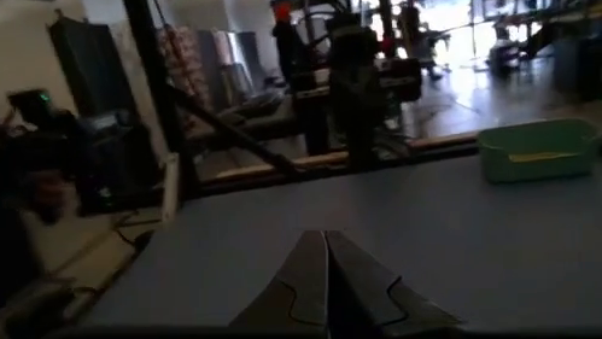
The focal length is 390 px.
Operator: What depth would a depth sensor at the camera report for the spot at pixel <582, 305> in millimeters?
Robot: 331 mm.
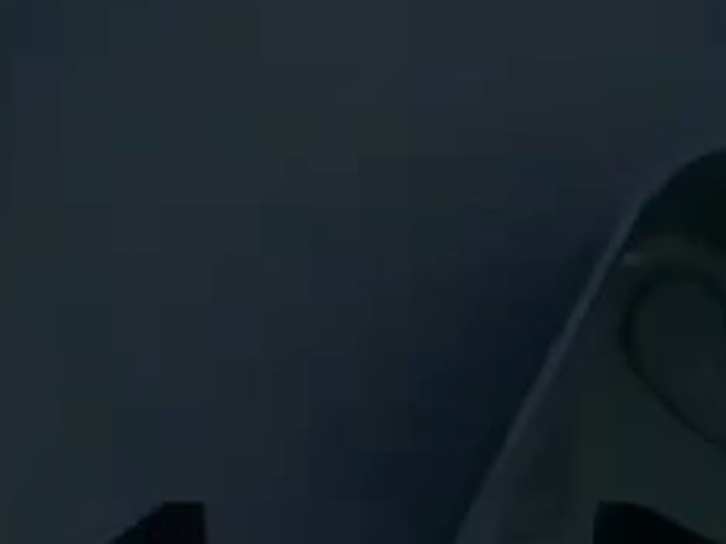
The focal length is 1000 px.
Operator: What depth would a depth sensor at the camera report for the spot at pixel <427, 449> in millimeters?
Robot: 244 mm.
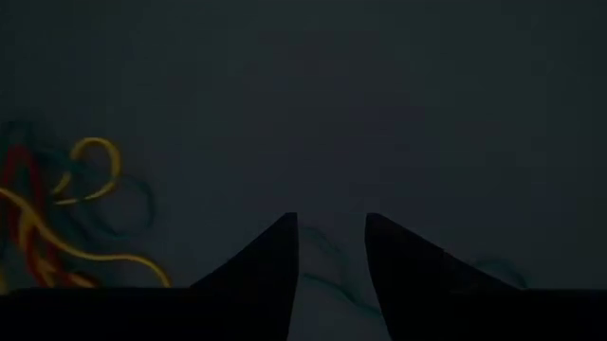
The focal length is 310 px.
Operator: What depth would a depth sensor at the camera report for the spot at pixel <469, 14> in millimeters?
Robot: 143 mm.
